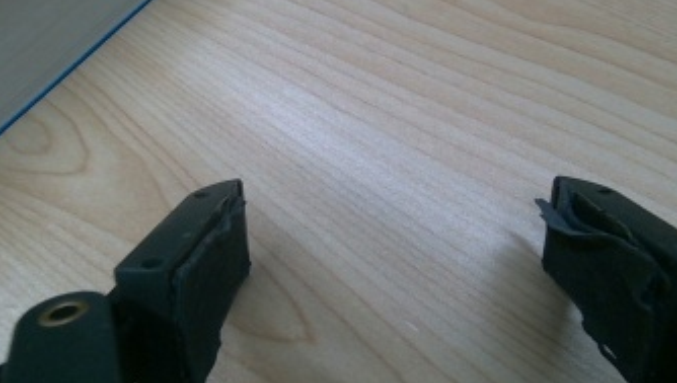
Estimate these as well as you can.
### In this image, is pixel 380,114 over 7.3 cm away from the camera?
Yep

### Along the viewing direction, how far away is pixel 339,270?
Approximately 10.5 cm

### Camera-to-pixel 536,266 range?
Approximately 10.3 cm

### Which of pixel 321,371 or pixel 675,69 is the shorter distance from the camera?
Pixel 321,371

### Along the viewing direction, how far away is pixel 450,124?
Approximately 12.3 cm

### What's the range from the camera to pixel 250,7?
Approximately 14.8 cm

